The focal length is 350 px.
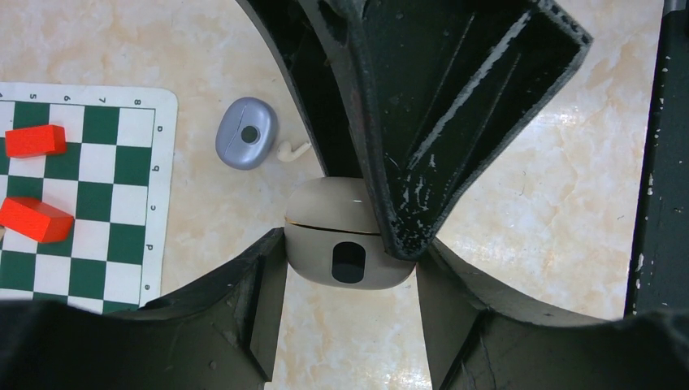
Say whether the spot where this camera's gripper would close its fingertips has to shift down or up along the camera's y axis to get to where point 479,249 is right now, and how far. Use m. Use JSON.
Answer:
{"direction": "down", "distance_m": 0.027}

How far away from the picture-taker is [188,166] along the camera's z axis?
1.075 ft

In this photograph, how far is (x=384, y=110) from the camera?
8.5 centimetres

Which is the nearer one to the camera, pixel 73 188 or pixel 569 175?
pixel 569 175

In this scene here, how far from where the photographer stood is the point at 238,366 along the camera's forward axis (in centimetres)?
8.4

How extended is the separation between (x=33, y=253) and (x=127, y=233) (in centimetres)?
10.1

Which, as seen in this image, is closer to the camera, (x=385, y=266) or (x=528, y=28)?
(x=528, y=28)

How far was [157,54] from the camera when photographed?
334 millimetres

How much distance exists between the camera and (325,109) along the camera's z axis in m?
0.129

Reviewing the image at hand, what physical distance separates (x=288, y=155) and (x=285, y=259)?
0.615 feet

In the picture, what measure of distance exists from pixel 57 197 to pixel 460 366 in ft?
1.326

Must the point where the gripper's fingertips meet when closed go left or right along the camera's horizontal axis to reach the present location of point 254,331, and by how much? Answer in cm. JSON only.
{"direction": "left", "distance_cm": 2.6}

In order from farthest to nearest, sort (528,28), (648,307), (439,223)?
(648,307), (439,223), (528,28)

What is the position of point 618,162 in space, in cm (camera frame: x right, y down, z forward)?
(22.4, -2.7, 29.0)

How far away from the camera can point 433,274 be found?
11.2 centimetres

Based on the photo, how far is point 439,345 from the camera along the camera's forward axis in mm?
104

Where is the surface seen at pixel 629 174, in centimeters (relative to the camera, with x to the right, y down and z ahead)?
(23.2, -1.7, 28.9)

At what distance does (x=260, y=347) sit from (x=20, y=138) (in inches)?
14.94

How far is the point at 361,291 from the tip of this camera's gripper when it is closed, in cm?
17.3

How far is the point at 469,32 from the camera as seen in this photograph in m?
0.082

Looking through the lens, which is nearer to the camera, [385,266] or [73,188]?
[385,266]

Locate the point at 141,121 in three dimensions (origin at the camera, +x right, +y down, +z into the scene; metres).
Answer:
(-0.199, -0.070, 0.332)

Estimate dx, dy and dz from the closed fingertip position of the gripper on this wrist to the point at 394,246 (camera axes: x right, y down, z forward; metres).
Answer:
(0.013, -0.004, -0.042)

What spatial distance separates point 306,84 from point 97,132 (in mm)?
314

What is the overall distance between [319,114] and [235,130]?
18.9 centimetres

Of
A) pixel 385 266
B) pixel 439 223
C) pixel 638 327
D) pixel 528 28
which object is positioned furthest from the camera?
pixel 385 266

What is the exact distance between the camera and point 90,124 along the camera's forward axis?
337 mm
